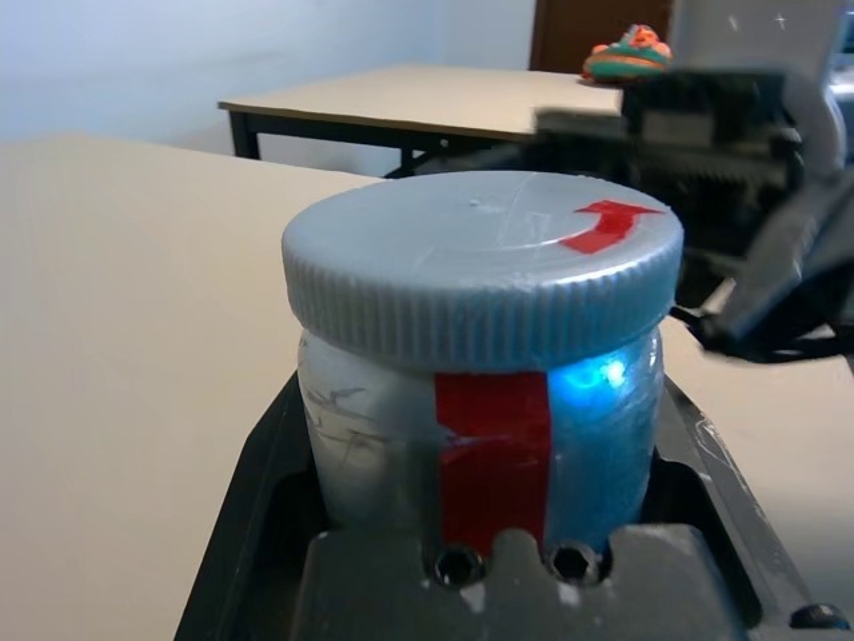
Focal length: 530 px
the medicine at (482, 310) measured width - 5.3 cm
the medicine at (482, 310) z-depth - 6.0 cm
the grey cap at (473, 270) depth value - 6.2 cm
